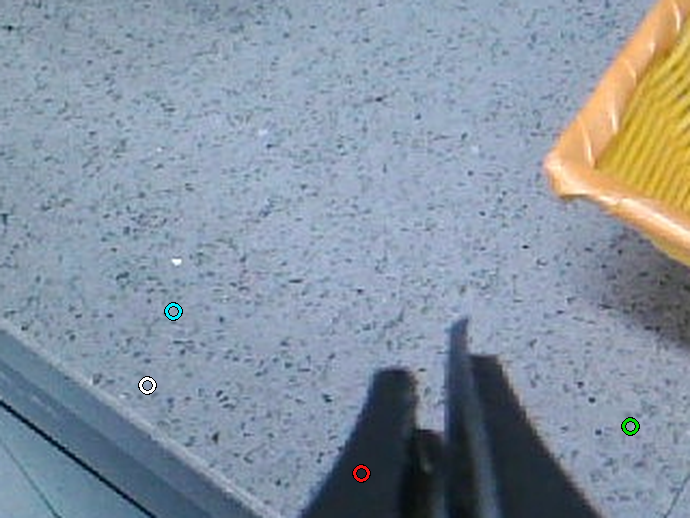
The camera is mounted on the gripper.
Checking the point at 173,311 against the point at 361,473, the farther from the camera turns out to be the point at 173,311.
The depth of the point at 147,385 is 344 mm.
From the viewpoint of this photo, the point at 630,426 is 320 mm away.
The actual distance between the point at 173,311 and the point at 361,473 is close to 273 mm.
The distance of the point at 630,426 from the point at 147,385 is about 149 mm.
